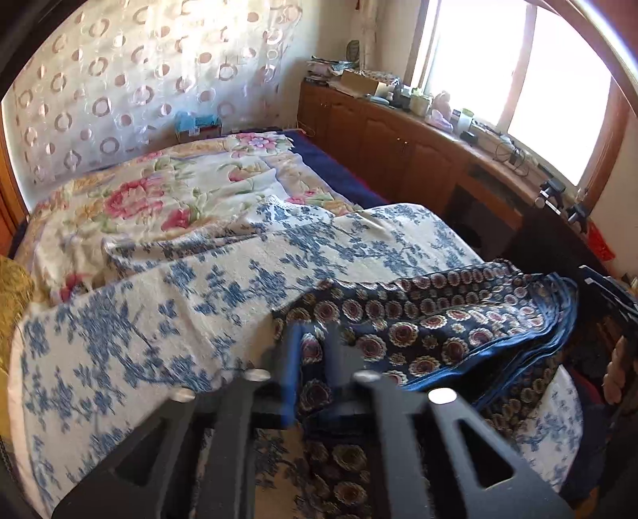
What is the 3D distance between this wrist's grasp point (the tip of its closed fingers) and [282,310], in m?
0.061

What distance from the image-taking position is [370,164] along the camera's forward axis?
1.461 m

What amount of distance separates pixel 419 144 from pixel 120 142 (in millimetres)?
1906

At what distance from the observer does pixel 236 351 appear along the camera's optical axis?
0.169m

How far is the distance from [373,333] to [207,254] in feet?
0.539

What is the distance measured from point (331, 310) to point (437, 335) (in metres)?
0.075

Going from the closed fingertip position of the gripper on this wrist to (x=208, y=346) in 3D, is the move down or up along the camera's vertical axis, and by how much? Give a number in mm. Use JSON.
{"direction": "down", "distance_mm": 22}

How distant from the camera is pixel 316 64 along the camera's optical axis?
1430 mm

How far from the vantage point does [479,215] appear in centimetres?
103.1

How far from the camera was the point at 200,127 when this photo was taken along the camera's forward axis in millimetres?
1342

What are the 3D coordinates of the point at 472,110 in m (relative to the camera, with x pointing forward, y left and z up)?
(1.084, -1.027, 1.022)

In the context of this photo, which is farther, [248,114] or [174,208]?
[248,114]

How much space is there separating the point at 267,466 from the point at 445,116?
1.652 meters

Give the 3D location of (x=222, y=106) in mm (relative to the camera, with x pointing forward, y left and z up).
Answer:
(1432, 656, 1194)

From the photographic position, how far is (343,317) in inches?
6.75

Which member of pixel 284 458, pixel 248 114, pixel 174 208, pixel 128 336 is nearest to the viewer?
pixel 284 458

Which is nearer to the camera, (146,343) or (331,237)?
(146,343)

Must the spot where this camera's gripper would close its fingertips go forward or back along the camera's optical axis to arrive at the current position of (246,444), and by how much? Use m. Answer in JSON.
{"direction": "back", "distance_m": 0.081}

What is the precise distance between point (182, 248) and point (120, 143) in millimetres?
1517

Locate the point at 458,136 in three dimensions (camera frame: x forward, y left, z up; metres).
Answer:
(1.102, -0.852, 0.776)

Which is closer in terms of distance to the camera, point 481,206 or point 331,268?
point 331,268

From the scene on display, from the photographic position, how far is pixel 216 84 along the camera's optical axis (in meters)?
1.285

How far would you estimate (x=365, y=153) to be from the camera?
145.1 centimetres

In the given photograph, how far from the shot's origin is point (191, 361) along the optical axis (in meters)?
0.156

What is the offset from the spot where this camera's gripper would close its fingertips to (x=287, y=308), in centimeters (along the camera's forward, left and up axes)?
(5.2, 1.8, 0.7)

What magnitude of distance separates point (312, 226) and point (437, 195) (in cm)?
117.6

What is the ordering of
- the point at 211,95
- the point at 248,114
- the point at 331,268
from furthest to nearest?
1. the point at 248,114
2. the point at 211,95
3. the point at 331,268
